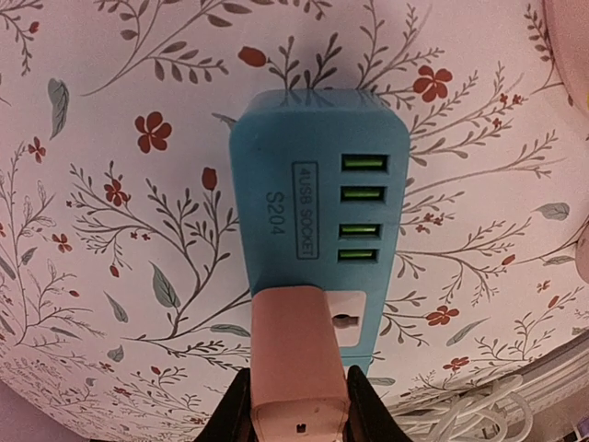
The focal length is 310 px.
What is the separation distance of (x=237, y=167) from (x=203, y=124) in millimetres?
37

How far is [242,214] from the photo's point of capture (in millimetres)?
90

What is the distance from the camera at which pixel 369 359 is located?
12.9cm

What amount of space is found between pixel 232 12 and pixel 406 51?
5.9 cm

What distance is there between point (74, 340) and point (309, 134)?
244mm

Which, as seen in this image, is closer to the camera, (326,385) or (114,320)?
(326,385)

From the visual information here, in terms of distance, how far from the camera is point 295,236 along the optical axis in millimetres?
93

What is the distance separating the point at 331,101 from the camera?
3.21 inches

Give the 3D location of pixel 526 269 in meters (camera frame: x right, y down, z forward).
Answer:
(0.126, 0.027, 0.139)

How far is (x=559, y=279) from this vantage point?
14.3cm

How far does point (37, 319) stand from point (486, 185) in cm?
31.4

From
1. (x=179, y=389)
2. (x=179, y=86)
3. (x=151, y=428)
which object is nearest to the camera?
(x=179, y=86)

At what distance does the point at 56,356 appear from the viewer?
216 mm

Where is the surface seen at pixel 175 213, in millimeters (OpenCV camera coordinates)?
(-52, -3, 128)

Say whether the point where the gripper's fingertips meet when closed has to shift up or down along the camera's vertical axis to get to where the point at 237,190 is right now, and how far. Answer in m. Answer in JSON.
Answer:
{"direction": "up", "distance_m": 0.061}

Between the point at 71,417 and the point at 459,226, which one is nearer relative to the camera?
the point at 459,226

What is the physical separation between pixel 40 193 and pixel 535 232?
253 millimetres

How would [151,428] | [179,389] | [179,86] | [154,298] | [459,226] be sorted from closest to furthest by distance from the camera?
[179,86]
[459,226]
[154,298]
[179,389]
[151,428]

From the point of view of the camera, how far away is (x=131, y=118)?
10.6 cm

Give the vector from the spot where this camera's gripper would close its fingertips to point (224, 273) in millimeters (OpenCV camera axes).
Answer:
(-35, -27, 51)

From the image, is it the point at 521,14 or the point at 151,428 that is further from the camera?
the point at 151,428

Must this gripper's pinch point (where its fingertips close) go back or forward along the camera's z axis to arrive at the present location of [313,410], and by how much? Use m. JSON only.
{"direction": "back", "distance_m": 0.021}

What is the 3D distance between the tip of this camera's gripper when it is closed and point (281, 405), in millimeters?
24

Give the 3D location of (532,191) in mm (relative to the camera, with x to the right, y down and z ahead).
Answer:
(107, -13, 115)

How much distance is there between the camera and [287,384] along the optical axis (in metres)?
0.073

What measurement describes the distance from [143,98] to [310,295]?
93mm

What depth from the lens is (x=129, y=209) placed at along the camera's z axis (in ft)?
0.419
